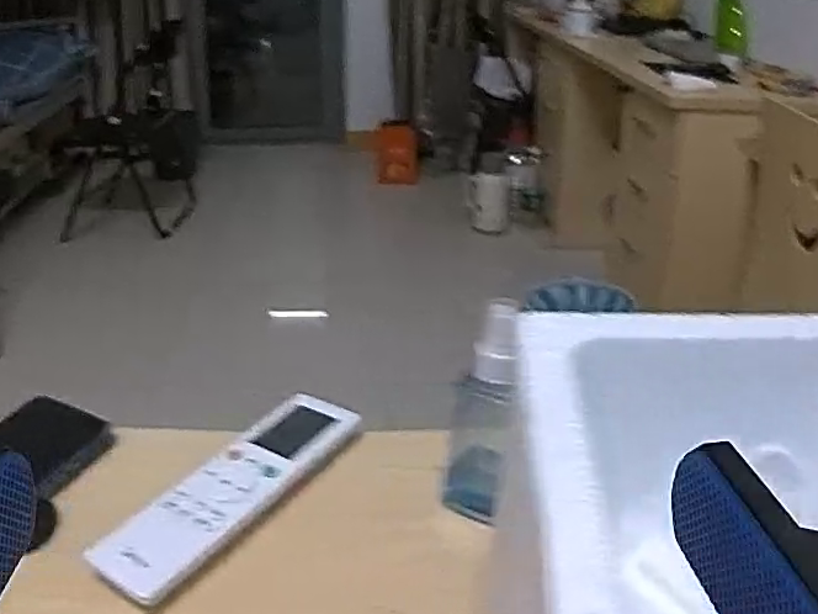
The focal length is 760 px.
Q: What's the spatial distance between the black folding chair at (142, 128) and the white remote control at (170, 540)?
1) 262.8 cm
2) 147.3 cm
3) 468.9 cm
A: 1
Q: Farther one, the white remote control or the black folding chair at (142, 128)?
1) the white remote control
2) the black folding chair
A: 2
